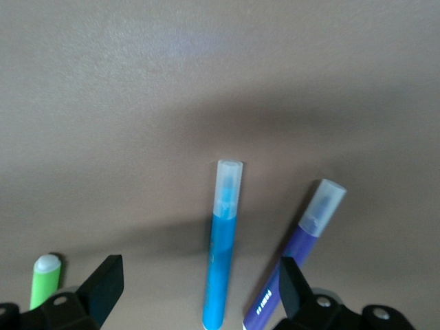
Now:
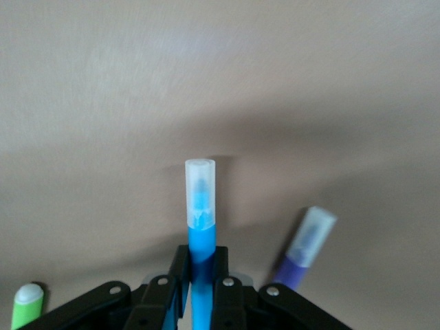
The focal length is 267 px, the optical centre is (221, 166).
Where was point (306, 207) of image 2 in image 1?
[317, 180]
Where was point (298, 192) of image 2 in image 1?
[310, 164]
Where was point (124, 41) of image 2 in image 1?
[141, 10]
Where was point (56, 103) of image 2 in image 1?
[71, 74]
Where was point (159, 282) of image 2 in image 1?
on the gripper
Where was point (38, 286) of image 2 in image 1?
[56, 257]
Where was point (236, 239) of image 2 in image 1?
[249, 211]
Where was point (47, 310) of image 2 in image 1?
[64, 280]
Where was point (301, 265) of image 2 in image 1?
[313, 234]
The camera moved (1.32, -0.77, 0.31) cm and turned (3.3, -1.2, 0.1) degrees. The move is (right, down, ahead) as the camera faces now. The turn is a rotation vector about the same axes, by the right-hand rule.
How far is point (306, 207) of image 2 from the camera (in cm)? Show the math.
Same point in image 1: (317, 180)
Lens distortion: small
Without the rotation = (317, 180) rotated by (-3.3, 1.2, -0.1) degrees = (324, 195)
Disparity in x = 324 - 306 = 18 px
Pixels from centre = 324 - 221 = 103 px
Depth = (focal length * move right - pixels from centre * move ahead) / disparity = (267 * 1.32 - 103 * 0.31) / 18 = (352.44 - 31.93) / 18 = 320.51 / 18 = 17.8 cm
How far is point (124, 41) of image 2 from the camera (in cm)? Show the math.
Same point in image 1: (141, 10)
Lens distortion: small
Without the rotation = (141, 10) rotated by (-3.3, 1.2, -0.1) degrees = (149, 31)
Disparity in x = 149 - 124 = 25 px
Pixels from centre = 149 - 221 = -72 px
Depth = (focal length * move right - pixels from centre * move ahead) / disparity = (267 * 1.32 - (-72) * 0.31) / 25 = (352.44 - (-22.32)) / 25 = 374.76 / 25 = 15.0 cm
